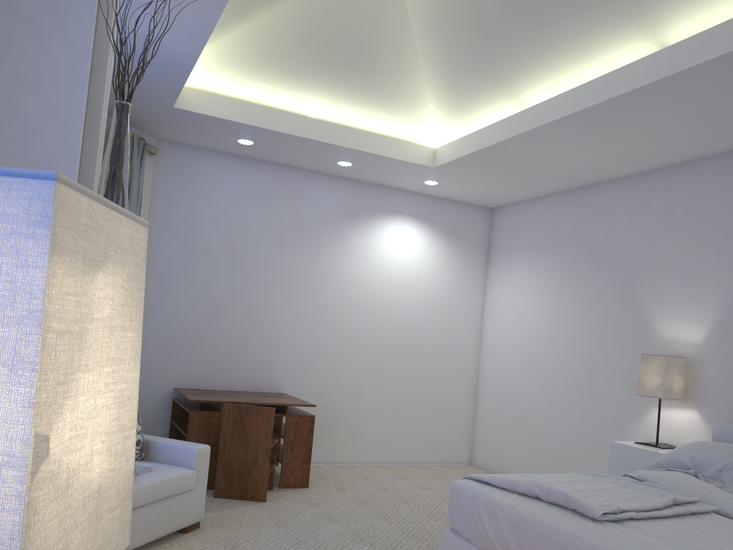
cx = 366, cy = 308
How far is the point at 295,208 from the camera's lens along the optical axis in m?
5.36

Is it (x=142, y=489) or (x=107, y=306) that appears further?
(x=142, y=489)

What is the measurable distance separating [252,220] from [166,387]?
150cm

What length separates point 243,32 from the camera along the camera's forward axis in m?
4.03

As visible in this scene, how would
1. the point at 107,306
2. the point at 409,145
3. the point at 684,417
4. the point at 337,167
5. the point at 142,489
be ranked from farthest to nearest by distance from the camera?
the point at 337,167
the point at 409,145
the point at 684,417
the point at 142,489
the point at 107,306

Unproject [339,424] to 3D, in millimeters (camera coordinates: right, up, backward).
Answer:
(-234, -1005, -5530)

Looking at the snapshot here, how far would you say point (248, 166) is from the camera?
5.19 metres

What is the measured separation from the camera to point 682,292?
4.21 m

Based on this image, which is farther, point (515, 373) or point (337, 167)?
point (515, 373)

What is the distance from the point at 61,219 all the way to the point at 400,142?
4598mm

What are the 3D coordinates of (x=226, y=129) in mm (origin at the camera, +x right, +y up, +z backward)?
(-995, 1273, -4508)

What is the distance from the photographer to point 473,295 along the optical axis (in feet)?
20.1

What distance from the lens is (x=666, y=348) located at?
428 centimetres

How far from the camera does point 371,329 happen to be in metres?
5.66

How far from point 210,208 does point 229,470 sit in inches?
82.9

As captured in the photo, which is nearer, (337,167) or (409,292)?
(337,167)

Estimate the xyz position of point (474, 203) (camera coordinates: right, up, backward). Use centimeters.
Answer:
(104, 101, -609)

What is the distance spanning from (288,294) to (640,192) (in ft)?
9.31

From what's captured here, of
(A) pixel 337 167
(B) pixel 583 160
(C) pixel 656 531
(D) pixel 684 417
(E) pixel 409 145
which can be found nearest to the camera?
(C) pixel 656 531

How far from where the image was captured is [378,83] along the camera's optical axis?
178 inches

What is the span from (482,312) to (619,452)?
7.80 feet

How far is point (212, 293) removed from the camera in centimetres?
506

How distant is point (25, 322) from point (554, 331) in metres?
5.17
